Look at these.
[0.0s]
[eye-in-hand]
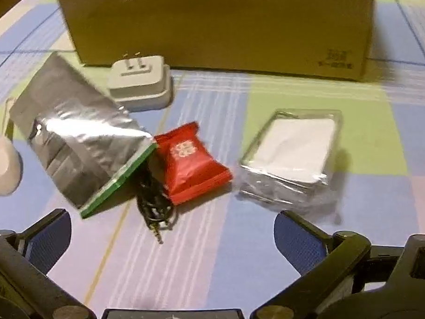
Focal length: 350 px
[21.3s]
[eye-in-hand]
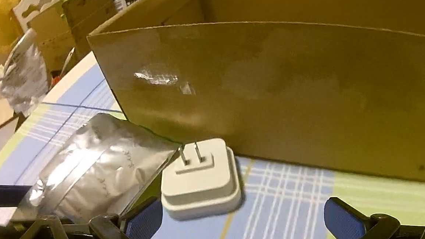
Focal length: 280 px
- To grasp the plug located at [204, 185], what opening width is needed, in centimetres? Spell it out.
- Six centimetres.
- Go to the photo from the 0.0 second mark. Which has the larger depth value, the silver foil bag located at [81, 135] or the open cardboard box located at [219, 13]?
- The open cardboard box.
